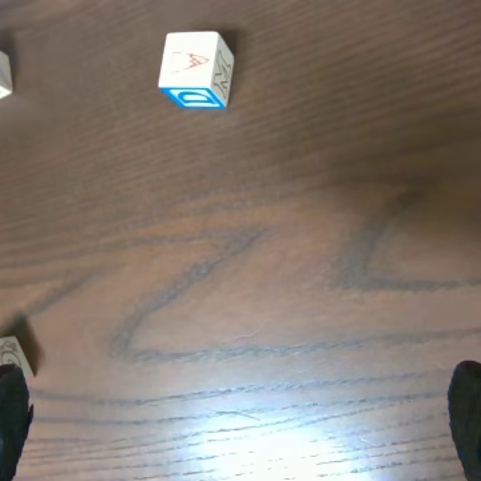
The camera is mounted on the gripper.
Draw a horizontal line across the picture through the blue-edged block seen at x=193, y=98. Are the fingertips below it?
yes

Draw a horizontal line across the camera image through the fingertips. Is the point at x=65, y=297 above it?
yes

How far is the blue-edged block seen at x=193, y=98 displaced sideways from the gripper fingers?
0.023 m left

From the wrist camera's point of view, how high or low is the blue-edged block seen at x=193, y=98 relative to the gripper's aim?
0.043 m up

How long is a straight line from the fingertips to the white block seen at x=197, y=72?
0.177 m

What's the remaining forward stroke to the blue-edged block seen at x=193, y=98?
0.176 m

